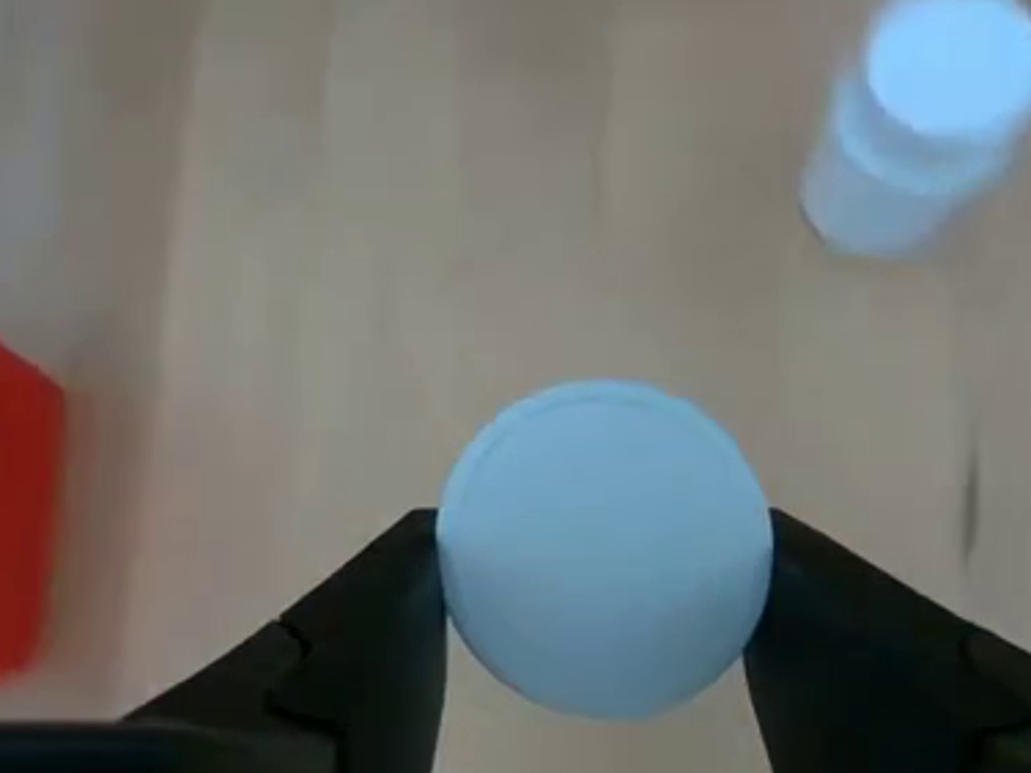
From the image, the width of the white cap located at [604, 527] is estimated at 0.034 m.
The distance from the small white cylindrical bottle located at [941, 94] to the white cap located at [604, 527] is 0.140 m.
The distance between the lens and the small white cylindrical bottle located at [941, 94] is 0.179 m.
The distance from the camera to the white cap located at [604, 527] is 0.092 m.
